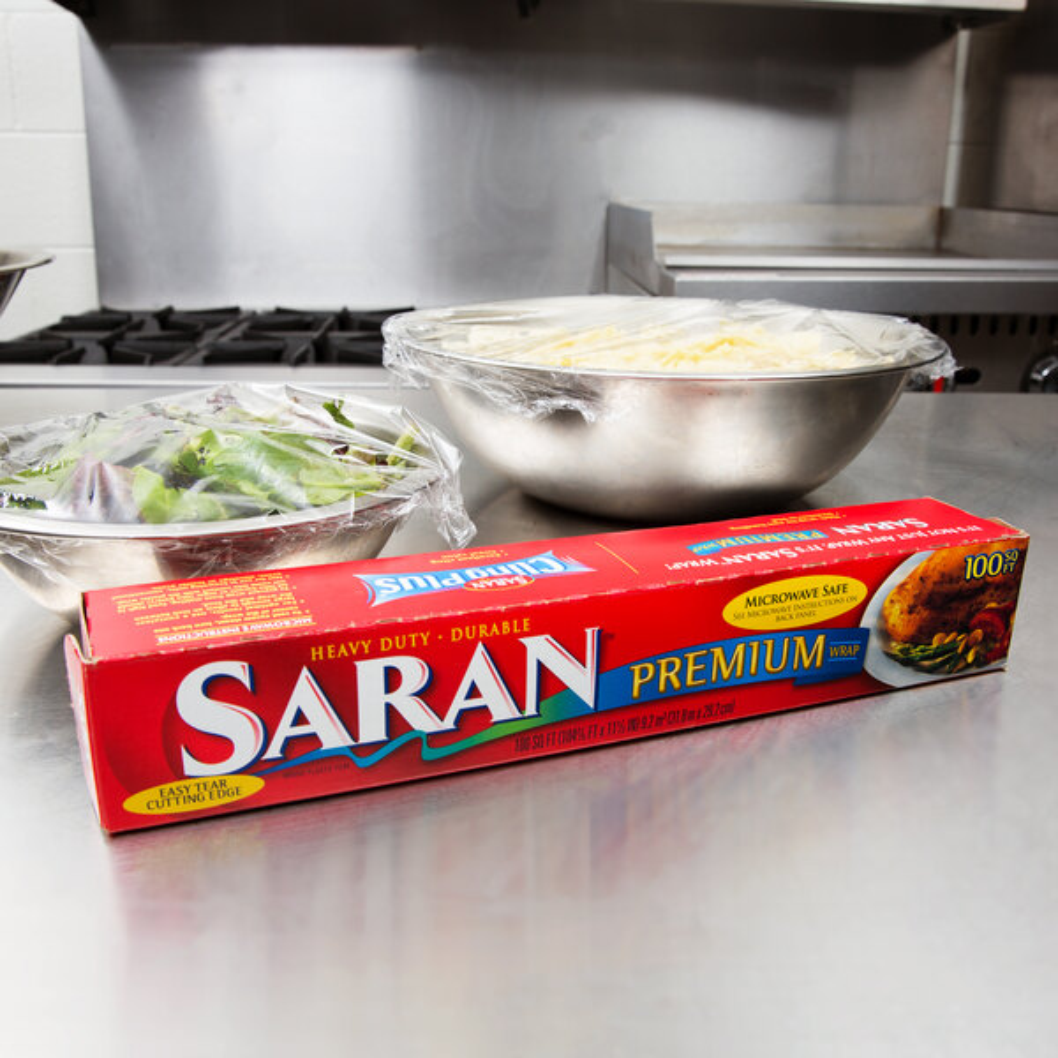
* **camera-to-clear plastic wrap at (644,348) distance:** 77.9 cm.
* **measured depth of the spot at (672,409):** 70.8 cm.
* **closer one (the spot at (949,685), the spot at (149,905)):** The spot at (149,905).
